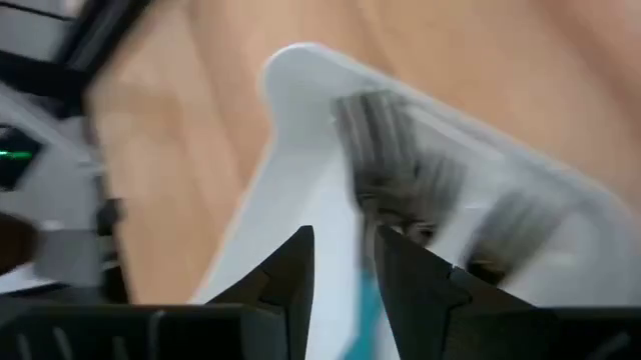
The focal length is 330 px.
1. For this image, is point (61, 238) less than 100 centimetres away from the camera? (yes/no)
yes
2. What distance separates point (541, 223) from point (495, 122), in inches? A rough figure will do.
about 2 inches
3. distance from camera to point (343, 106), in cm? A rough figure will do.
about 19 centimetres
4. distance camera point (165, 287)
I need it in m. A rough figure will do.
about 0.31 metres
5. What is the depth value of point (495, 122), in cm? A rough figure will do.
about 16 centimetres
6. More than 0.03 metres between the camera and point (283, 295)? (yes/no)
yes
